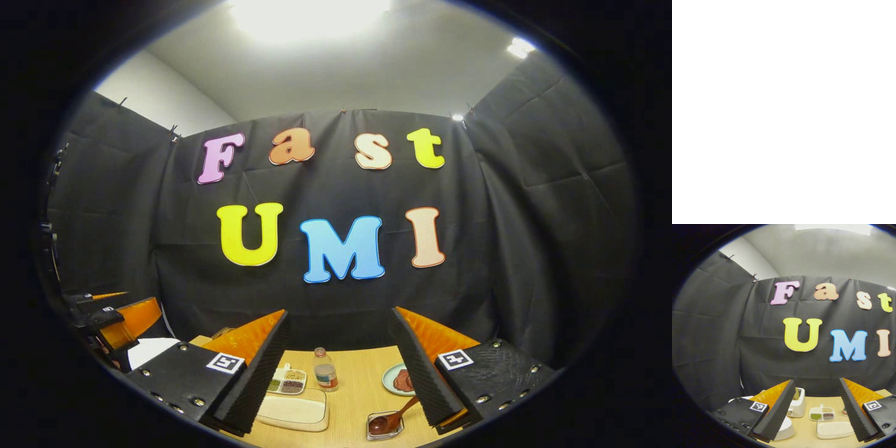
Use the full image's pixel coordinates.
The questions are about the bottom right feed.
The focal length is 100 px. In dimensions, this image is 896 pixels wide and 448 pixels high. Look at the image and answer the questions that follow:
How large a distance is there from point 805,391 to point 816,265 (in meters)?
2.77

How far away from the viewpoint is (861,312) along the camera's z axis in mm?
615

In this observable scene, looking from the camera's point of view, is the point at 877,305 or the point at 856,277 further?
the point at 856,277

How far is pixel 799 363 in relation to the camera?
2.448 feet

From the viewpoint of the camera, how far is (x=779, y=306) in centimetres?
84.6

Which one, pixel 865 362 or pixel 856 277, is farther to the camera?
pixel 856 277

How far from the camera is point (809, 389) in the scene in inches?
27.85

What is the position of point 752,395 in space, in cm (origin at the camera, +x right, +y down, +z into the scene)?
(-40.7, 69.2, 86.0)

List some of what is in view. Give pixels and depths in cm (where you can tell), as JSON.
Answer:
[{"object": "white box-shaped holder", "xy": [798, 406], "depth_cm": 39.0}, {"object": "white rounded appliance", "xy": [785, 429]}, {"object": "light wooden worktop", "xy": [805, 426]}]

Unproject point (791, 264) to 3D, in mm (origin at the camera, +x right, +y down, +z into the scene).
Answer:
(-8, -1995, 1865)

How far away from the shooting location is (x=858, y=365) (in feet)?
1.93

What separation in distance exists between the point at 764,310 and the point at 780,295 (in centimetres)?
21.4

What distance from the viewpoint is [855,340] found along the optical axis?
616 mm

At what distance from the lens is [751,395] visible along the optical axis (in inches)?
34.01

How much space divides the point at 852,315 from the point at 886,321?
369mm

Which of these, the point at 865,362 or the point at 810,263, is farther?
the point at 810,263

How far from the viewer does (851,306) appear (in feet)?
2.12

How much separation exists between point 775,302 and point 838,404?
3.544 ft
